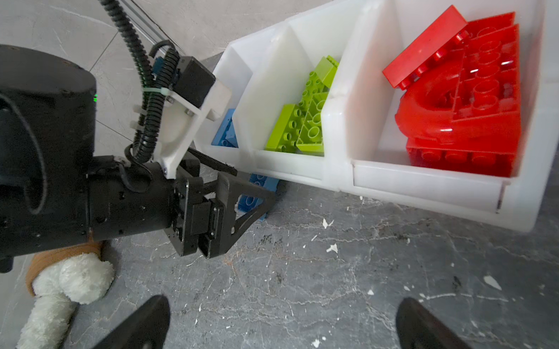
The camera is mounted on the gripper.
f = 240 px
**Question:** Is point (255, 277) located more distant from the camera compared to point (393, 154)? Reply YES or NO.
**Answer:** YES.

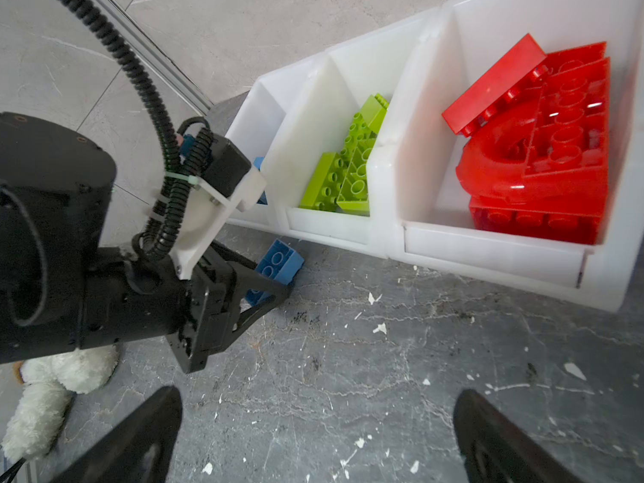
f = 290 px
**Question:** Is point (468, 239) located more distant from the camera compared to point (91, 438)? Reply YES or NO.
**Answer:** NO.

